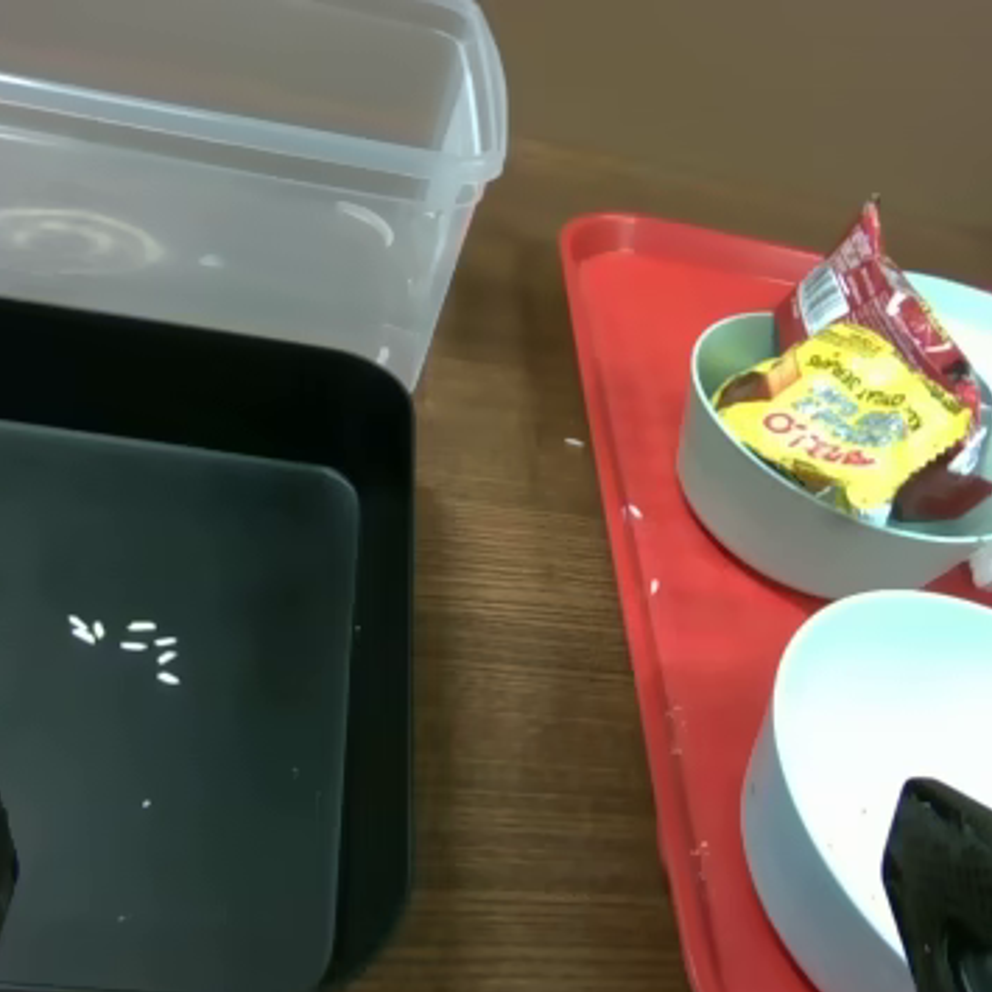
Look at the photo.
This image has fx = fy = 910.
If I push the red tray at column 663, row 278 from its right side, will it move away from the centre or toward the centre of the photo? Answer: toward the centre
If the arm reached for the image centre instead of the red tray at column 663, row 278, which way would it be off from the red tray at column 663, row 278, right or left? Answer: left
